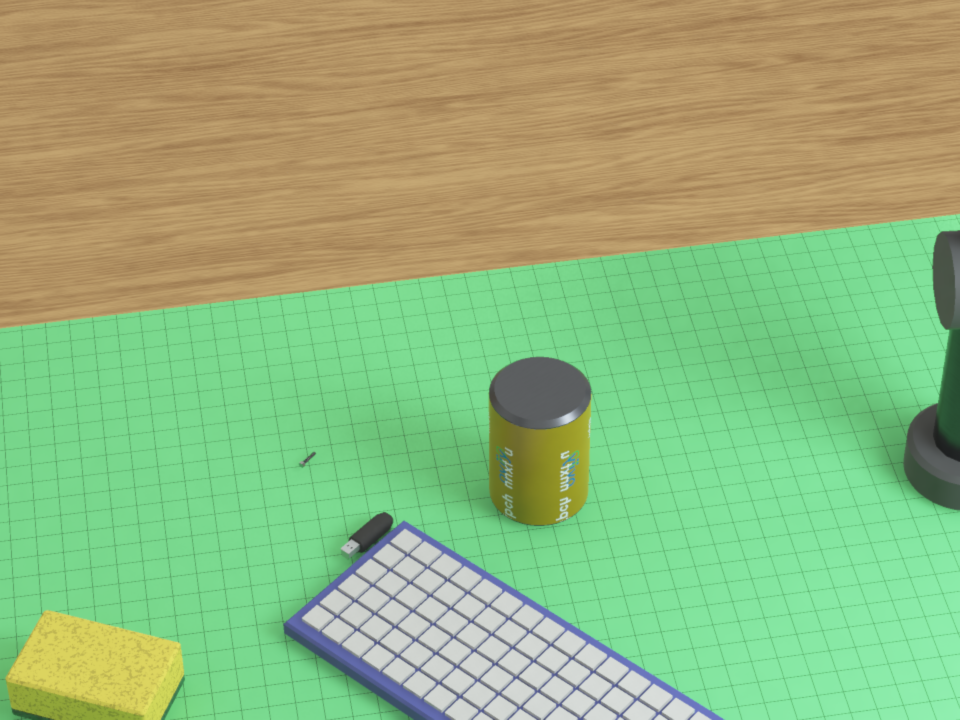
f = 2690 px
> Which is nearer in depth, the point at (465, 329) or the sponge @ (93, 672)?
The sponge @ (93, 672)
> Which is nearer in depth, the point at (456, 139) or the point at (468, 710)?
The point at (468, 710)
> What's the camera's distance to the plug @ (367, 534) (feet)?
About 6.5 feet
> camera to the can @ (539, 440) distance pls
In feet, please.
About 6.3 feet
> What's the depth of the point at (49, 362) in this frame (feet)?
About 6.9 feet
